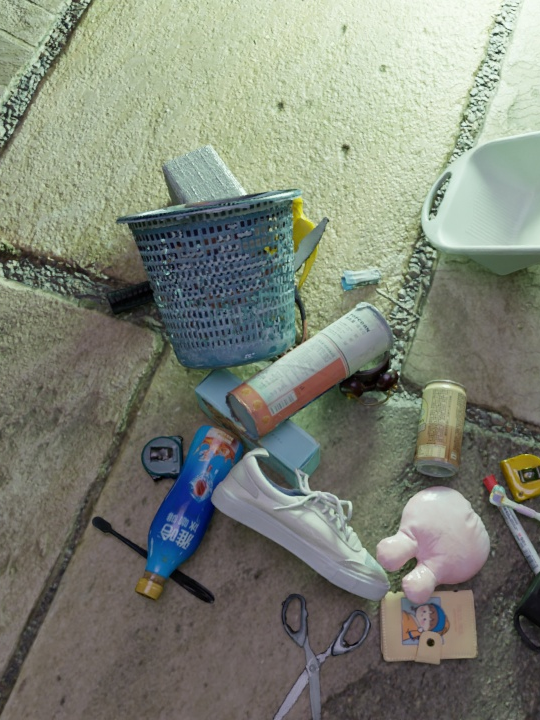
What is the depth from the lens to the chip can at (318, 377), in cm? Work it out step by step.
Edge pixels: (235, 420), (385, 318)
True size parallel to the image plane ~ 22.3 cm
Size in pixels = sqrt((385 - 235)**2 + (420 - 318)**2) = 181 px
Focal length ~ 920 px
Depth = focal length * true size / size in pixels = 920 * 22.3 / 181 = 113.3 cm
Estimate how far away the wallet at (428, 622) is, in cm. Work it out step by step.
Edge pixels: (380, 627), (476, 627)
True size parallel to the image plane ~ 11.6 cm
Size in pixels = 476 - 380 = 96 px
Depth = focal length * true size / size in pixels = 920 * 11.6 / 96 = 111.2 cm
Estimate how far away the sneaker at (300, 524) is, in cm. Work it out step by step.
Edge pixels: (222, 480), (389, 588)
True size parallel to the image plane ~ 23.6 cm
Size in pixels = sqrt((389 - 222)**2 + (588 - 480)**2) = 199 px
Depth = focal length * true size / size in pixels = 920 * 23.6 / 199 = 109.1 cm
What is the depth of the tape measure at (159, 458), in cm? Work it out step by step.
Edge pixels: (160, 436), (160, 480)
True size parallel to the image plane ~ 5.7 cm
Size in pixels = 480 - 436 = 44 px
Depth = focal length * true size / size in pixels = 920 * 5.7 / 44 = 119.2 cm
